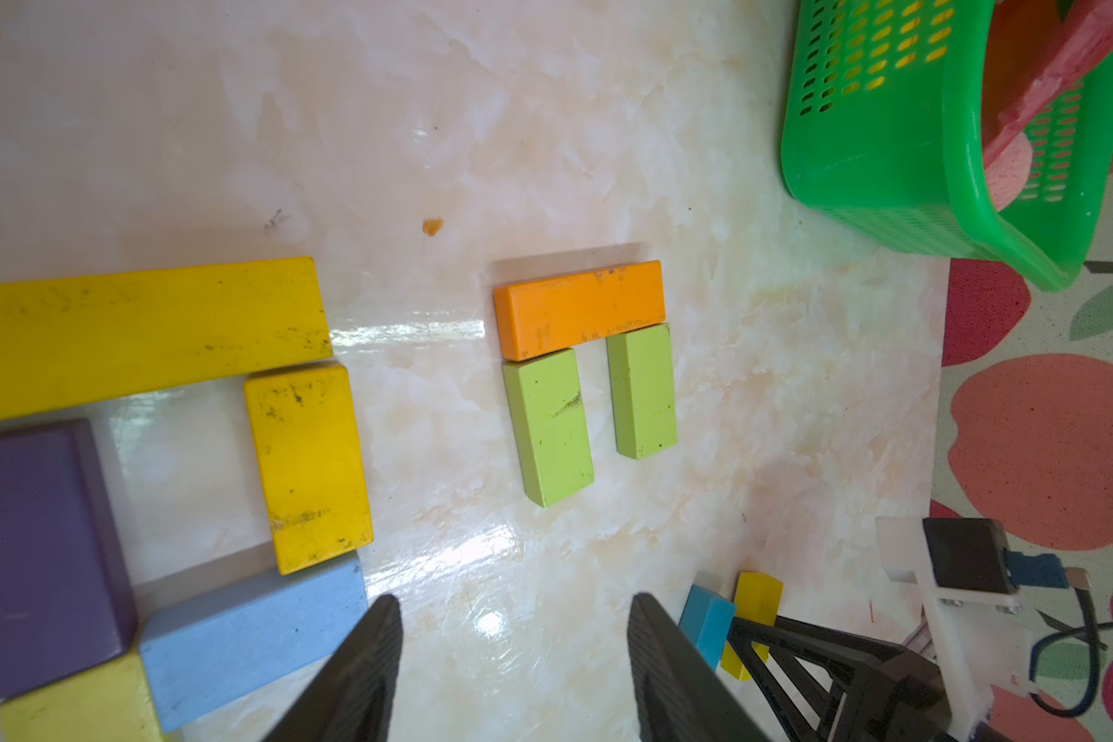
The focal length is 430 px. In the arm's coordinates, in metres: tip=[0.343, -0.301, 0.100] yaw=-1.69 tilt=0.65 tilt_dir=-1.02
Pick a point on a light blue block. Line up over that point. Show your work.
Light blue block: pixel (220, 645)
Where the gripper would land: (410, 493)
Error right in the image: about -0.062 m
Error up in the image: about -0.028 m
Image right, in the arm's axes = (cos(yaw), sin(yaw)) = (cos(-1.69), sin(-1.69)) = (-0.119, -0.993)
Image up, in the arm's axes = (-sin(yaw), cos(yaw)) = (0.993, -0.119)
Move = error right * image right + error up * image up = -0.062 * (-0.119, -0.993) + (-0.028) * (0.993, -0.119) = (-0.020, 0.065) m
Goal = tip + move = (0.343, -0.301) + (-0.020, 0.065) = (0.323, -0.236) m
Length of the move = sqrt((-0.020)^2 + 0.065^2) = 0.068 m
Lined up to begin with (within 0.02 m)? 0.068 >= 0.02, so no
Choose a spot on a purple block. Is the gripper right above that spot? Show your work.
Purple block: pixel (21, 542)
Where the gripper would land: (410, 493)
Error right in the image: about -0.100 m
Error up in the image: about 0.011 m, after correcting for the viewing angle (in raw pixels, the point is below the landing spot)
Image right, in the arm's axes = (cos(yaw), sin(yaw)) = (cos(-1.69), sin(-1.69)) = (-0.119, -0.993)
Image up, in the arm's axes = (-sin(yaw), cos(yaw)) = (0.993, -0.119)
Move = error right * image right + error up * image up = -0.100 * (-0.119, -0.993) + 0.011 * (0.993, -0.119) = (0.023, 0.098) m
Goal = tip + move = (0.343, -0.301) + (0.023, 0.098) = (0.366, -0.203) m
Length of the move = sqrt(0.023^2 + 0.098^2) = 0.101 m
Lined up (within 0.02 m)? 0.101 >= 0.02, so no
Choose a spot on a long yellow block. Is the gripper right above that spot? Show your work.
Long yellow block: pixel (51, 344)
Where the gripper would land: (410, 493)
Error right in the image: about -0.091 m
Error up in the image: about 0.057 m
Image right, in the arm's axes = (cos(yaw), sin(yaw)) = (cos(-1.69), sin(-1.69)) = (-0.119, -0.993)
Image up, in the arm's axes = (-sin(yaw), cos(yaw)) = (0.993, -0.119)
Move = error right * image right + error up * image up = -0.091 * (-0.119, -0.993) + 0.057 * (0.993, -0.119) = (0.067, 0.084) m
Goal = tip + move = (0.343, -0.301) + (0.067, 0.084) = (0.410, -0.217) m
Length of the move = sqrt(0.067^2 + 0.084^2) = 0.107 m
Lined up (within 0.02 m)? 0.107 >= 0.02, so no
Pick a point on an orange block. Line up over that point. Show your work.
Orange block: pixel (557, 312)
Where the gripper would land: (410, 493)
Error right in the image: about 0.058 m
Error up in the image: about 0.067 m
Image right, in the arm's axes = (cos(yaw), sin(yaw)) = (cos(-1.69), sin(-1.69)) = (-0.119, -0.993)
Image up, in the arm's axes = (-sin(yaw), cos(yaw)) = (0.993, -0.119)
Move = error right * image right + error up * image up = 0.058 * (-0.119, -0.993) + 0.067 * (0.993, -0.119) = (0.060, -0.066) m
Goal = tip + move = (0.343, -0.301) + (0.060, -0.066) = (0.403, -0.367) m
Length of the move = sqrt(0.060^2 + (-0.066)^2) = 0.089 m
Lined up to begin with (within 0.02 m)? 0.089 >= 0.02, so no
